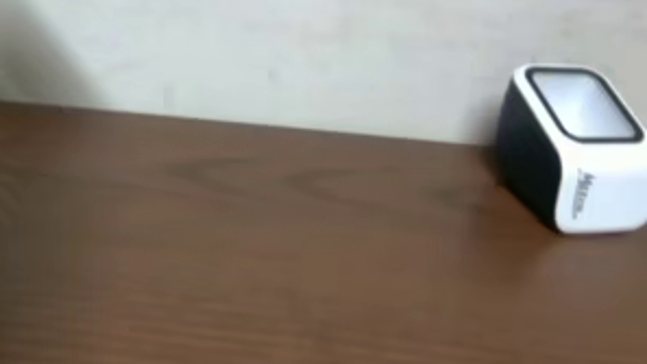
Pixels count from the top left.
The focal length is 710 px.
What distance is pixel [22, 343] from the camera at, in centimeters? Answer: 33.9 cm
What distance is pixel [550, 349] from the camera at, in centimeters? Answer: 39.9 cm
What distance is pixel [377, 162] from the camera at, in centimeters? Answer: 58.3 cm
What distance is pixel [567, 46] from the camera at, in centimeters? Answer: 60.7 cm
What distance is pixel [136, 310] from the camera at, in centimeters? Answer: 37.5 cm
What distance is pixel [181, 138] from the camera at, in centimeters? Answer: 57.3 cm
